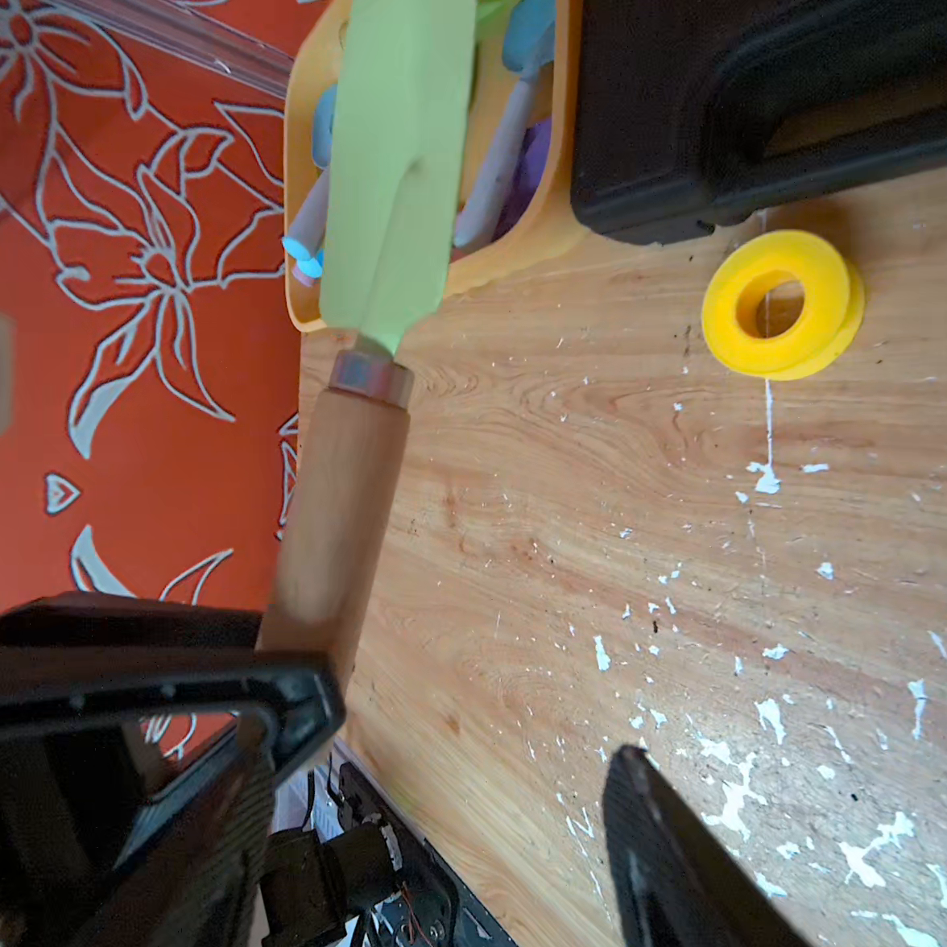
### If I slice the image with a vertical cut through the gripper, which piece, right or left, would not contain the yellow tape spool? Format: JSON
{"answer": "left"}

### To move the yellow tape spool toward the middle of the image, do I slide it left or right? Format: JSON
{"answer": "left"}

